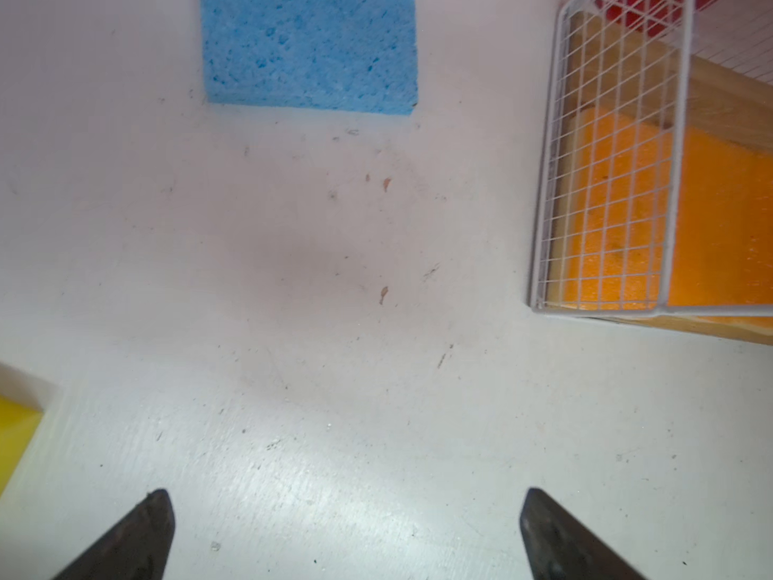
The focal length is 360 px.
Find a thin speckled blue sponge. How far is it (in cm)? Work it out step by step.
Position in the image: (288, 51)
Edge pixels: (203, 55), (416, 55)
Apparent size = 416 − 203 = 213 px
Real size ≈ 11.9 cm
Depth = focal length × real size ÷ apparent size = 360 × 11.9 ÷ 213 = 20.1 cm
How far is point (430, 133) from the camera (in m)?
0.228
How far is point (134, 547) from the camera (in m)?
0.078
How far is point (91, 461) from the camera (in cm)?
18.5
